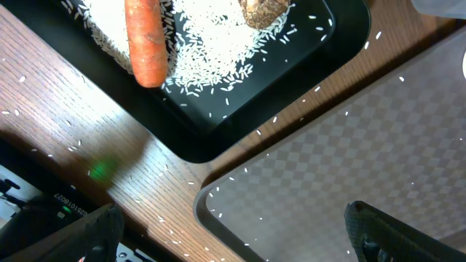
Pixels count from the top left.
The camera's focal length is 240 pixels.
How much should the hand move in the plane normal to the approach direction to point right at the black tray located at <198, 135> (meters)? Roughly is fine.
left 0.04, down 0.04
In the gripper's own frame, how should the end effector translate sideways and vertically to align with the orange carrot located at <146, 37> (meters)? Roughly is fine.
left 0.07, up 0.06
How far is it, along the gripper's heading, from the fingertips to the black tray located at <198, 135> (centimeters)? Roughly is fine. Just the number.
14
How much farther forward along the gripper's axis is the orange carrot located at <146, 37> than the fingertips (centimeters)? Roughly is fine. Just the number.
12
